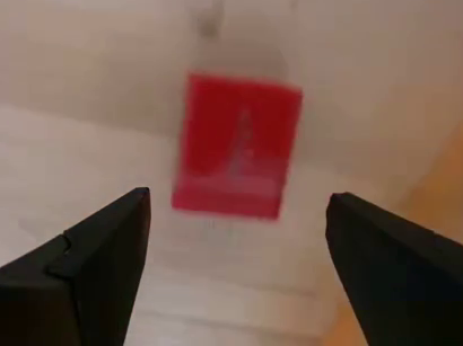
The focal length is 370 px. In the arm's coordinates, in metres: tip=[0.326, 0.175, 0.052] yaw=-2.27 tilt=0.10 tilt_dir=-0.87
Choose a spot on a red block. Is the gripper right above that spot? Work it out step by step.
Red block: at (237, 145)
Spot straight below the gripper: (231, 164)
Error right in the image ≈ 0.002 m
Error up in the image ≈ 0.007 m
Image right, in the arm's axes = (cos(yaw), sin(yaw)) = (cos(-2.27), sin(-2.27)) = (-0.644, -0.765)
Image up, in the arm's axes = (-sin(yaw), cos(yaw)) = (0.765, -0.644)
Move = error right × image right + error up × image up = 0.002 × (-0.644, -0.765) + 0.007 × (0.765, -0.644) = (0.004, -0.006) m
New position = tip + move = (0.326, 0.175) + (0.004, -0.006) = (0.330, 0.169) m
Distance to move = √(0.004² + (-0.006)²) = 0.007 m
Lined up (within 0.02 m)? 0.007 < 0.02, so yes
